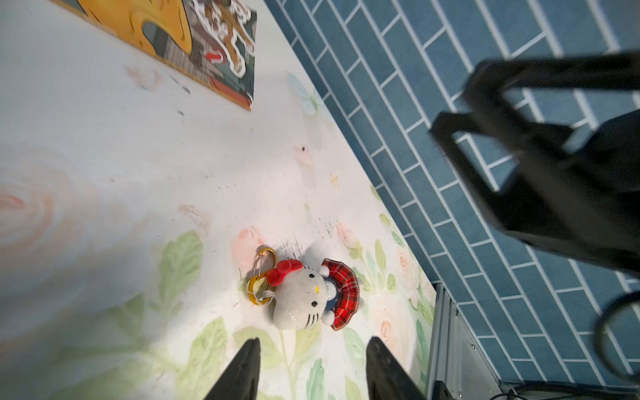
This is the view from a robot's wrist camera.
The gap from the gripper tips to the gold carabiner at column 258, row 302 is around 11.4 cm.
